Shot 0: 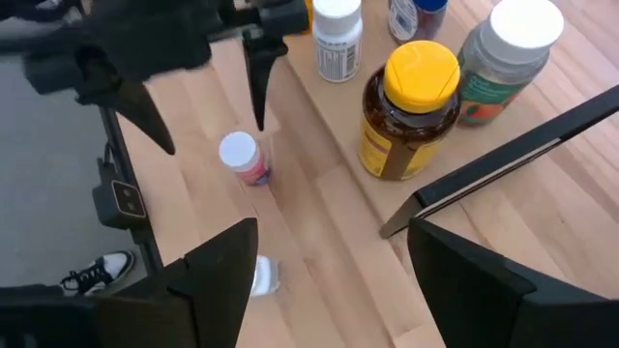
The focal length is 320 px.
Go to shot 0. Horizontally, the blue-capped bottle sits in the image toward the right.
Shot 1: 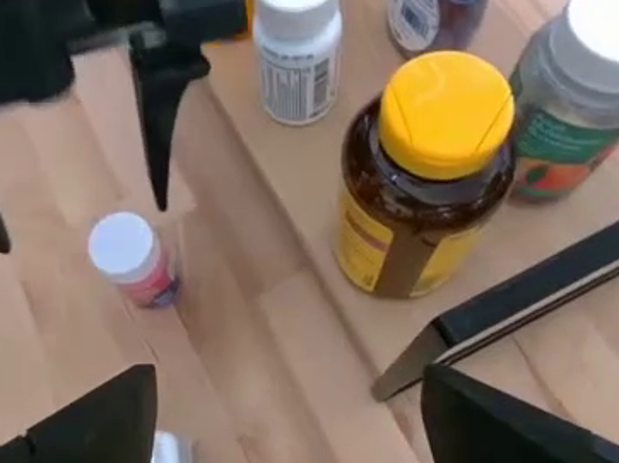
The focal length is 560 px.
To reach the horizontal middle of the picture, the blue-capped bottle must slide left.
